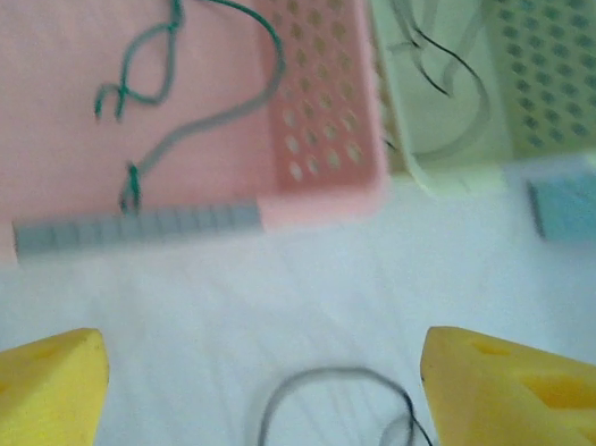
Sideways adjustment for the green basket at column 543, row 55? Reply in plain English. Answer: The left-right offset of the green basket at column 543, row 55 with respect to the end effector is 212 mm right.
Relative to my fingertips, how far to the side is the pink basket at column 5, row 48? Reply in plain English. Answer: The horizontal offset in the image from the tool tip to the pink basket at column 5, row 48 is 121 mm left.
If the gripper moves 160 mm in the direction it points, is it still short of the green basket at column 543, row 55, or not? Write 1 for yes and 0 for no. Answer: 1
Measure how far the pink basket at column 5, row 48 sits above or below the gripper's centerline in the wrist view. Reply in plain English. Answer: In the tool frame, the up-or-down offset from the tool line to the pink basket at column 5, row 48 is 40 mm up.
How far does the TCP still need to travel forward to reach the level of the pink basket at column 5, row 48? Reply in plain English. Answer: For the fingertips to be even with the pink basket at column 5, row 48, the arm must advance 144 mm.
